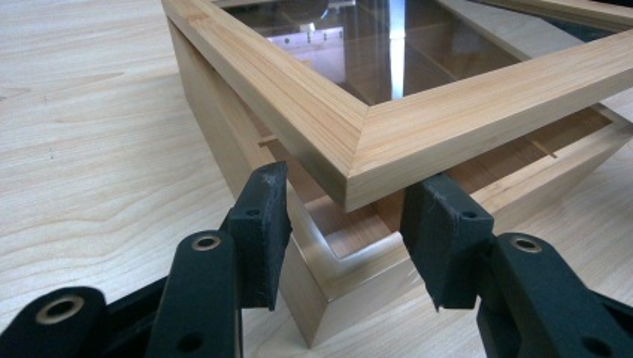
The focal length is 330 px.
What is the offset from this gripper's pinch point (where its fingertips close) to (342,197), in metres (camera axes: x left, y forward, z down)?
(0.003, -0.033, -0.003)

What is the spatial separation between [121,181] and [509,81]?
23.4 cm

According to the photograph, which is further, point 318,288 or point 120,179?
point 120,179

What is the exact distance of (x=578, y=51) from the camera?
157mm

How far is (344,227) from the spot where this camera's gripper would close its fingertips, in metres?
0.102

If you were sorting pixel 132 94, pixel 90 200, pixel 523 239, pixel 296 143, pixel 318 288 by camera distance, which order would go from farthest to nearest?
1. pixel 132 94
2. pixel 90 200
3. pixel 318 288
4. pixel 296 143
5. pixel 523 239

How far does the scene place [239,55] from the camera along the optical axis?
135 mm

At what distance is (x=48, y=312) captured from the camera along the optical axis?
0.177 ft

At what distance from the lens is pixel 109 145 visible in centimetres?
24.3

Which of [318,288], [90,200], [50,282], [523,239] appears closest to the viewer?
[523,239]

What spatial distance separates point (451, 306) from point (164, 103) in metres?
0.276

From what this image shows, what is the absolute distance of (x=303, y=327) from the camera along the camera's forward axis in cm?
16.3

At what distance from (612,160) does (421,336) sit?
0.257 m

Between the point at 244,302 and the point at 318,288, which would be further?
the point at 318,288

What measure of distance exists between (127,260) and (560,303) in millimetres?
205

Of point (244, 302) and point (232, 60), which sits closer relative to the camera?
point (244, 302)

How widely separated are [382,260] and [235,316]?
8.2 cm

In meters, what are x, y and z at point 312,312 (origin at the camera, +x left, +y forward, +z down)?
(0.002, 0.137, 0.056)

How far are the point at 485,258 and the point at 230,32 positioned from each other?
15.4 centimetres

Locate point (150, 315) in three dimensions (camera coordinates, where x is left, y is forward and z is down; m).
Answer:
(0.034, 0.065, 0.028)

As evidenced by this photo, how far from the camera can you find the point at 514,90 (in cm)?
11.2

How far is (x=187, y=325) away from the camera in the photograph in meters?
0.050

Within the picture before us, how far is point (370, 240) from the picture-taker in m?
0.207

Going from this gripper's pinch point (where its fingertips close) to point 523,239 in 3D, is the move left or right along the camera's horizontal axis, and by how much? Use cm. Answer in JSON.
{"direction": "right", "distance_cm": 3.5}

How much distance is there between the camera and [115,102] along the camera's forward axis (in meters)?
0.273

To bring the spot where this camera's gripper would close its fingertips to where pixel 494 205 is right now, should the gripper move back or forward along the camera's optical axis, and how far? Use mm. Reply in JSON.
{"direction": "forward", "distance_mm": 34}

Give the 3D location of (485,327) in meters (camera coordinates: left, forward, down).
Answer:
(-0.036, 0.068, 0.031)
